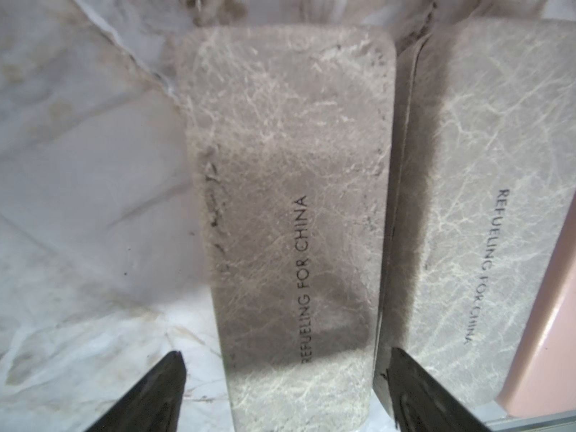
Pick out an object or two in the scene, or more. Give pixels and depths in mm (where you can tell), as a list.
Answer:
- taupe glasses case (281, 168)
- bench (56, 186): 94 mm

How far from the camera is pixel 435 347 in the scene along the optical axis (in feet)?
0.344

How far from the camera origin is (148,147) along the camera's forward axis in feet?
0.316

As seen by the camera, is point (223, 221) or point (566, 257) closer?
point (223, 221)

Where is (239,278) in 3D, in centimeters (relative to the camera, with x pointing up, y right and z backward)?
(-2.0, -1.7, -8.1)

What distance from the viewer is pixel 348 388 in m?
0.105

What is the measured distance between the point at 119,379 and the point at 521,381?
0.211 m

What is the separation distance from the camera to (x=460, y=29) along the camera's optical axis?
0.074 m

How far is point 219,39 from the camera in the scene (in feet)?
0.210

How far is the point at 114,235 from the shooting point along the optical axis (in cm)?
10.3

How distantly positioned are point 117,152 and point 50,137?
2.2 centimetres

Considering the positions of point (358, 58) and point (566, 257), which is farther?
point (566, 257)

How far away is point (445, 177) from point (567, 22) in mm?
54

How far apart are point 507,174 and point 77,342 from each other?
19.3cm

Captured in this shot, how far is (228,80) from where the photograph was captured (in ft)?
0.217

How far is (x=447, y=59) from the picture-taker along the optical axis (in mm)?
76

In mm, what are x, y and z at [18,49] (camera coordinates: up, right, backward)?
(52, -90, -82)

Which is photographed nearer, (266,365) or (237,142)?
(237,142)
